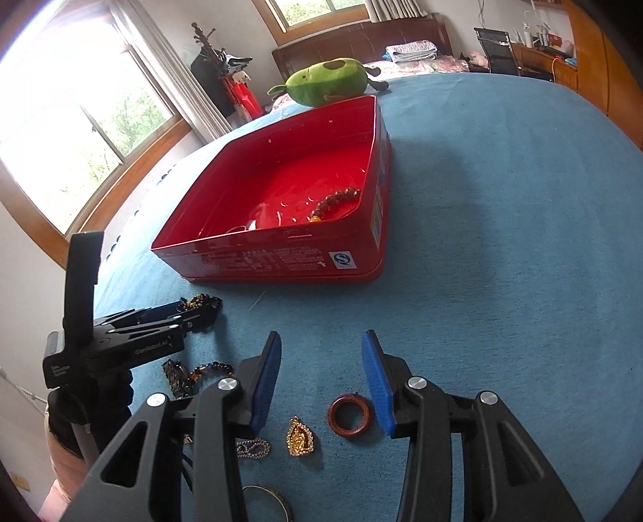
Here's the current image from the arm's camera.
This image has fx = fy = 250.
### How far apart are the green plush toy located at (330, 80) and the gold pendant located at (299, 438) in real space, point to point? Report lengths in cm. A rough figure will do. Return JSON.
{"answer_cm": 57}

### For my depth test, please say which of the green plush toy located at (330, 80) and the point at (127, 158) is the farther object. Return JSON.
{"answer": "point at (127, 158)"}

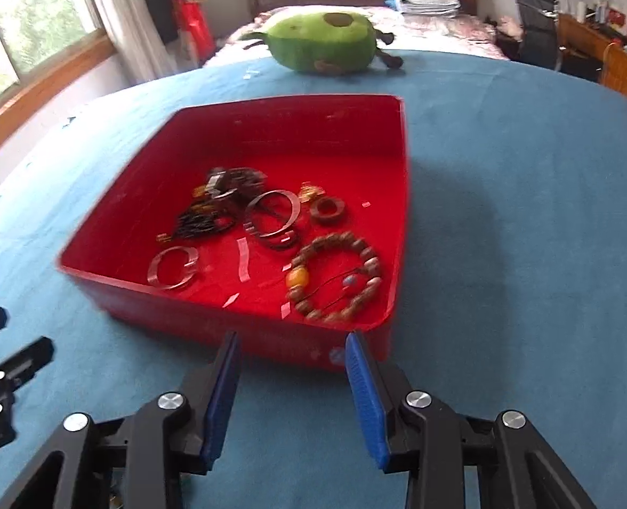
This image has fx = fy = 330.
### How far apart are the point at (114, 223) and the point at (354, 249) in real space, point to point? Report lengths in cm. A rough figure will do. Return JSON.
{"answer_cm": 22}

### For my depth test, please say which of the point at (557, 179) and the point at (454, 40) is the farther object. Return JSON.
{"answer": "point at (454, 40)"}

